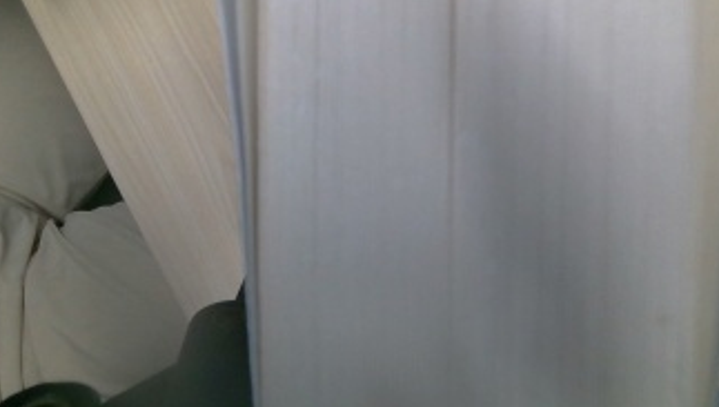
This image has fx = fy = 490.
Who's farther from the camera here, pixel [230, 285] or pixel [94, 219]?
pixel [94, 219]

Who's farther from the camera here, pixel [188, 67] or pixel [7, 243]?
pixel [7, 243]

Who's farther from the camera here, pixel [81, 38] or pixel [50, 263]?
pixel [50, 263]

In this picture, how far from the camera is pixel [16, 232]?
around 40.5 cm

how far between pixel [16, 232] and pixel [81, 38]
around 19.2 cm

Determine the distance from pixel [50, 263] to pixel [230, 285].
around 19.4 cm

